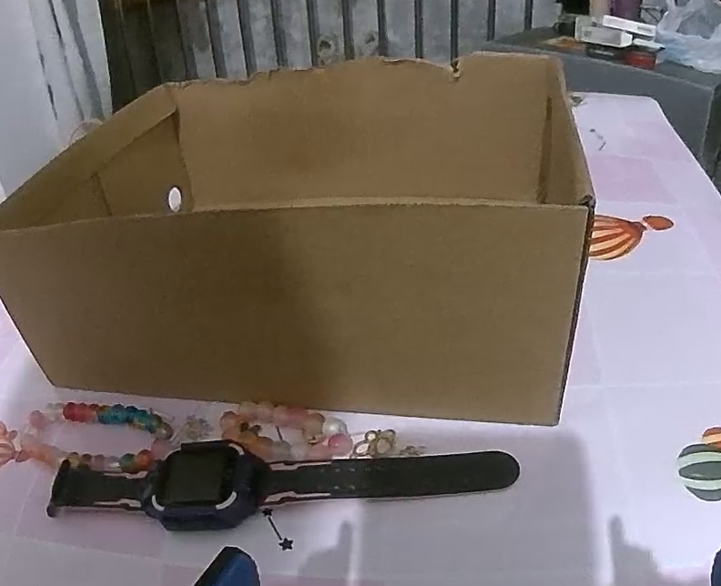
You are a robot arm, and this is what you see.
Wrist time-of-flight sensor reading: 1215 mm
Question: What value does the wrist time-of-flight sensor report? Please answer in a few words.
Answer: 1215 mm

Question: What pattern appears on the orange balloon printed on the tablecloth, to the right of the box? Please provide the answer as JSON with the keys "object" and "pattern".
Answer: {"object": "orange balloon print", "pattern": "striped"}

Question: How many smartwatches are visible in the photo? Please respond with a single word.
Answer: One

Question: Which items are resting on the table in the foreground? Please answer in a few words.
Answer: Cardboard box, smartwatch, beaded bracelets

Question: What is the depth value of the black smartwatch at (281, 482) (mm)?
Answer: About 242 millimetres.

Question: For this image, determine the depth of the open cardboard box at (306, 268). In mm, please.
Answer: About 229 millimetres.

